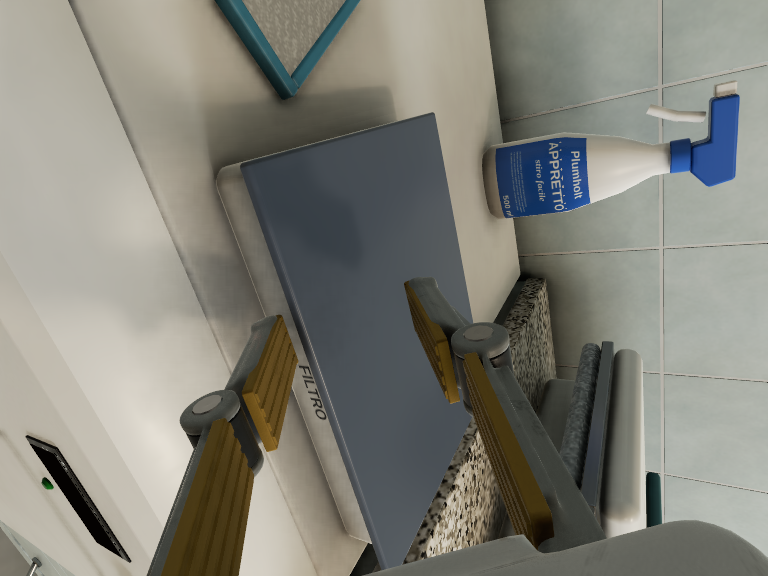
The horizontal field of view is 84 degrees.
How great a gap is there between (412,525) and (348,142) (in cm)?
22.9

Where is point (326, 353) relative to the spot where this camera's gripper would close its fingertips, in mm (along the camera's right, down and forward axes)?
(-13, 9, 25)

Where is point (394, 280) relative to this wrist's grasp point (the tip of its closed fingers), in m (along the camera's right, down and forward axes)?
(0.019, -0.026, 0.079)

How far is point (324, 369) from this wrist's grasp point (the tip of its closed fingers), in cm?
3.2

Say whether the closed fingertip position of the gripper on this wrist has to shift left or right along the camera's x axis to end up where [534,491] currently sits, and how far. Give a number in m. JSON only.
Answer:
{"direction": "right", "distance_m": 0.039}

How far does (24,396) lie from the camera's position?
18.2cm

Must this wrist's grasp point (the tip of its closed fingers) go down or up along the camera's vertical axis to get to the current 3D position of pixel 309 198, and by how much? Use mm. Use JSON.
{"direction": "up", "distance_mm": 61}

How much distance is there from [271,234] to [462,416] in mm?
233

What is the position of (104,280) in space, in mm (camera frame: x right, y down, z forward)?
(-105, -3, 159)

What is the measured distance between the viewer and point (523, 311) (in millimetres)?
595

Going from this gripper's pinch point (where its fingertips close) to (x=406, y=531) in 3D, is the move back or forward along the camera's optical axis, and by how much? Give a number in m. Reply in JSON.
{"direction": "forward", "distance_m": 0.086}

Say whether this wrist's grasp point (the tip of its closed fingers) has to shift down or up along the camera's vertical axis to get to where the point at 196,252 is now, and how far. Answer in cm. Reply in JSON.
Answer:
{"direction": "up", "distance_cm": 3.7}

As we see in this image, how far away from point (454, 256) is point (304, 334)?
0.173m

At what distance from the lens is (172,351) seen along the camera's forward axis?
7.10 inches

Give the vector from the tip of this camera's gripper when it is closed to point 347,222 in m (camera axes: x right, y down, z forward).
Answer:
(-0.005, -0.054, 0.041)

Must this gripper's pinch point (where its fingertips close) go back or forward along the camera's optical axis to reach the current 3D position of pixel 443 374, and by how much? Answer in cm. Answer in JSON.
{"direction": "back", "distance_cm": 3.6}

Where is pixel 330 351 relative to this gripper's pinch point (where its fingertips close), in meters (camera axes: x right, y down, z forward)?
(-0.012, 0.008, 0.028)

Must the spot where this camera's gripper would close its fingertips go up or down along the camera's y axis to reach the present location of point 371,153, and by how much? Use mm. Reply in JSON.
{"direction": "up", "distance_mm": 94}

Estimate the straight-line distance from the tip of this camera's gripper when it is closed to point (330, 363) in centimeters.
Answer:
3.3

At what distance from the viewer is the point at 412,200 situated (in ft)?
0.886
